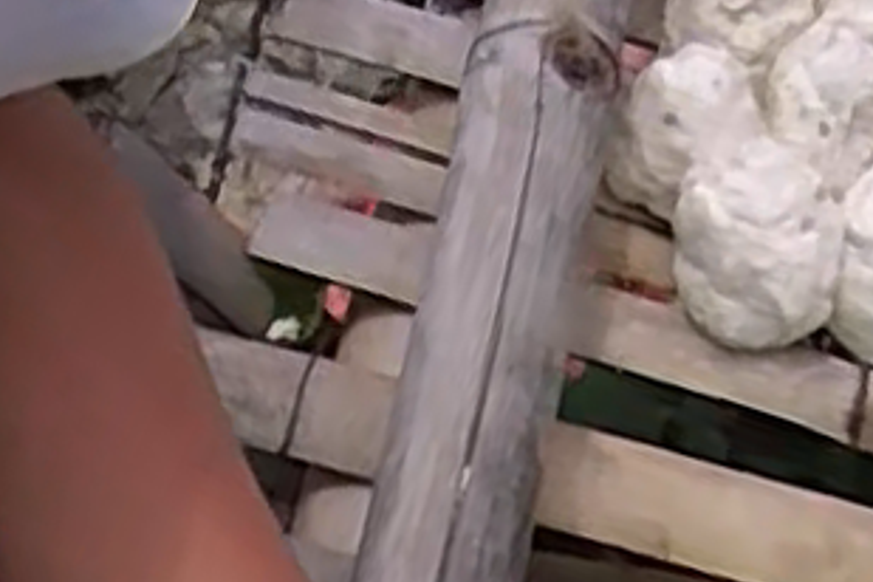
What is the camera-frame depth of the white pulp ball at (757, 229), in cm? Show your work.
Edge pixels: (760, 134), (760, 349)
Actual size across the line of sight: about 8.8 cm
Size in pixels = 349 - 134 = 215 px
Focal length: about 1660 px
Depth = focal length * actual size / size in pixels = 1660 * 8.8 / 215 = 67.9 cm
